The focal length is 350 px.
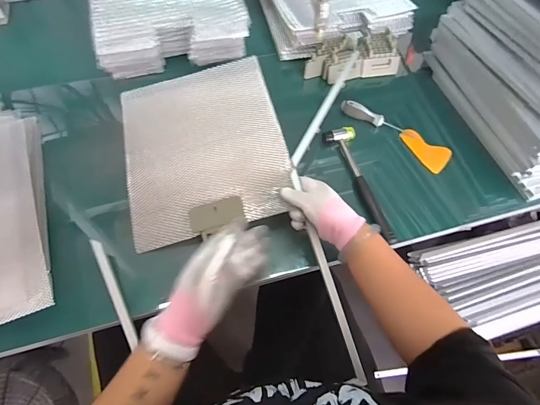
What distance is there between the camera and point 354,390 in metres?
0.35

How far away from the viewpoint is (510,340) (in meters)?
1.02

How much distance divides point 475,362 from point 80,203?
995 mm

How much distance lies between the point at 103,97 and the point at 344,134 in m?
0.79

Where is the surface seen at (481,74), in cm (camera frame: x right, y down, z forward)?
(38.5, -23.4, 64.1)

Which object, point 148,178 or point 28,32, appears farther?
point 28,32

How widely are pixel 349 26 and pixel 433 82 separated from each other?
224 millimetres

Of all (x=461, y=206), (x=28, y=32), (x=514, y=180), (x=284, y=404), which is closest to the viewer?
(x=284, y=404)

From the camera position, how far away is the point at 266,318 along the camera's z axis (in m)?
0.77

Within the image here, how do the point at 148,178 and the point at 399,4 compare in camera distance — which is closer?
the point at 148,178

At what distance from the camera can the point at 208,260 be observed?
1.363ft

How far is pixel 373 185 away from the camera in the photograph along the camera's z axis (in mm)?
1047

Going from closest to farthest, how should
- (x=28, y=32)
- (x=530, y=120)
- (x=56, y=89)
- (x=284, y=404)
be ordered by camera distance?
(x=284, y=404) → (x=530, y=120) → (x=28, y=32) → (x=56, y=89)

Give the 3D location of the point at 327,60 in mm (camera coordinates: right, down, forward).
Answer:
(120, -297, 735)

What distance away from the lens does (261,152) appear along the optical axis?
606 millimetres

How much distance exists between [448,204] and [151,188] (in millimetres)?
651

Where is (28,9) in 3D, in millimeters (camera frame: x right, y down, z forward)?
(-576, -460, 840)

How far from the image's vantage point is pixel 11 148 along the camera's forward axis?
57.1 centimetres

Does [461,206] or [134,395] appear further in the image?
[461,206]

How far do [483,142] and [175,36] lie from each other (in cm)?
63.6

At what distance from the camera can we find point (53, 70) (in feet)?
3.14

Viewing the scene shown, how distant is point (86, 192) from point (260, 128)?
2.155 feet

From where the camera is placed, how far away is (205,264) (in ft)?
1.35
